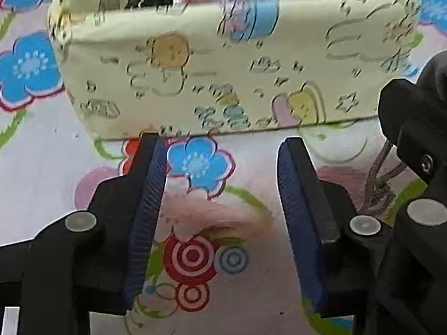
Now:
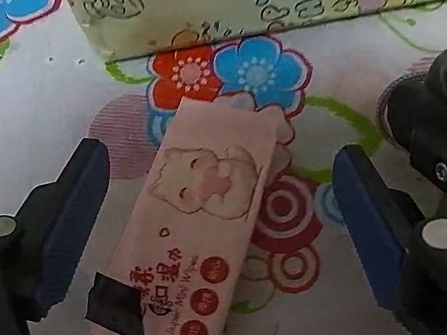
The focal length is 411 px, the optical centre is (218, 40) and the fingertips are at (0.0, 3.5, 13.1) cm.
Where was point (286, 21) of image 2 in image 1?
[222, 130]
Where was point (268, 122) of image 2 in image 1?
[195, 199]
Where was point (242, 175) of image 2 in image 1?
[171, 230]
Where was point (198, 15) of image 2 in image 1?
[157, 121]
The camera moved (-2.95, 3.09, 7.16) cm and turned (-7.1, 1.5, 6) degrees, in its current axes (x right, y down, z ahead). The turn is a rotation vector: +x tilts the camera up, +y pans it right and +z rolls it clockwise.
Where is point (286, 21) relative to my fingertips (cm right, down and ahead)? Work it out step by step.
In image 1: (222, 130)
Lens distortion: small
With the camera's turn undone = (222, 130) rotated by (7.1, -1.5, -6) degrees = (218, 78)
Shift in x = 218 - 286 = -68 px
Pixels from centre = 218 - 218 = 0 px
Depth = (focal length * move right - pixels from centre * move ahead) / shift = (411 * (-2.95) - 0 * 7.16) / (-68) = (-1212.45 - 0) / (-68) = -1212.45 / (-68) = 17.8 cm
Right of the camera = (x - centre x) * depth / focal length = (286 - 218) * 17.8 / 411 = 2.9 cm
Down from the camera = (y - centre y) * depth / focal length = (21 - 40) * 17.8 / 411 = -0.8 cm
Offset = (right, down, depth) - fingertips = (2.9, -0.8, 17.8) - (0.0, 3.5, 13.1) = (2.9, -4.3, 4.7) cm
Would closing now pinch that exact spot? no
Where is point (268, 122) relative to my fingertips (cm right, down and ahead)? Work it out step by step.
In image 1: (195, 199)
Lens distortion: small
With the camera's turn undone = (195, 199) rotated by (7.1, -1.5, -6) degrees = (199, 145)
Shift in x = 199 - 268 = -69 px
Pixels from centre = 199 - 218 = -19 px
Depth = (focal length * move right - pixels from centre * move ahead) / shift = (411 * (-2.95) - (-19) * 7.16) / (-69) = (-1212.45 - (-136.04)) / (-69) = -1076.41 / (-69) = 15.6 cm
Right of the camera = (x - centre x) * depth / focal length = (268 - 218) * 15.6 / 411 = 1.9 cm
Down from the camera = (y - centre y) * depth / focal length = (122 - 40) * 15.6 / 411 = 3.1 cm
Offset = (right, down, depth) - fingertips = (1.9, 3.1, 15.6) - (0.0, 3.5, 13.1) = (1.9, -0.4, 2.5) cm
Would closing now pinch that exact spot? no
